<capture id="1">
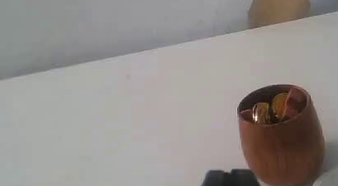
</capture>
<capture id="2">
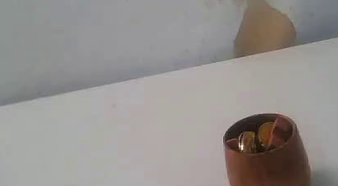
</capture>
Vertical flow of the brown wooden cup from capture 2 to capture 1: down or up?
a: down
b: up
b
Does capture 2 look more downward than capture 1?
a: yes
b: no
b
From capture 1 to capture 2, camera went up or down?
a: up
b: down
a
